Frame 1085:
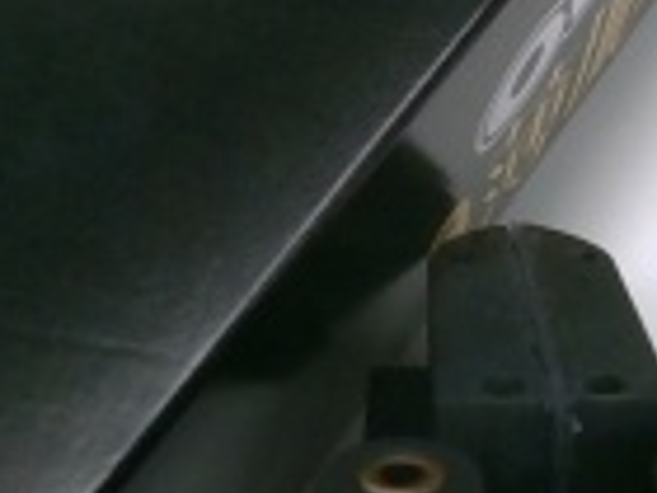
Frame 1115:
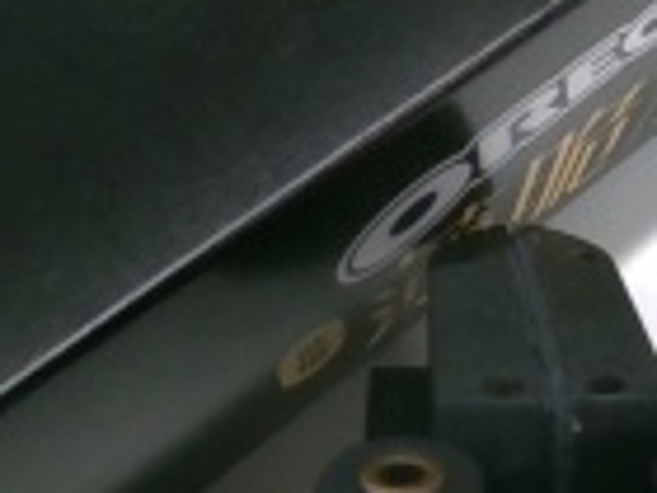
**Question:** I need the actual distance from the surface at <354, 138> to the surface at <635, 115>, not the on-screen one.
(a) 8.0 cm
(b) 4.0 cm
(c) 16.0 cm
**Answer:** (b)

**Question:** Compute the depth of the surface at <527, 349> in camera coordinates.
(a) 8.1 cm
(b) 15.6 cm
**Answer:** (a)

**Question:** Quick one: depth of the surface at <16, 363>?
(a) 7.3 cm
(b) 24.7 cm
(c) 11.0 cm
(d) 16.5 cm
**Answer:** (a)

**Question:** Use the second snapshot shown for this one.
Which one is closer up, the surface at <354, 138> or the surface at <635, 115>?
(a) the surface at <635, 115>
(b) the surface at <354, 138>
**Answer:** (b)

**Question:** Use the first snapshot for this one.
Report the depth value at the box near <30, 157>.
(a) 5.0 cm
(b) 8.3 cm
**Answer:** (b)

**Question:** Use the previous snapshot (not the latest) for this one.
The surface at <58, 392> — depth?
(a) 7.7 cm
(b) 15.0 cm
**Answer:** (a)

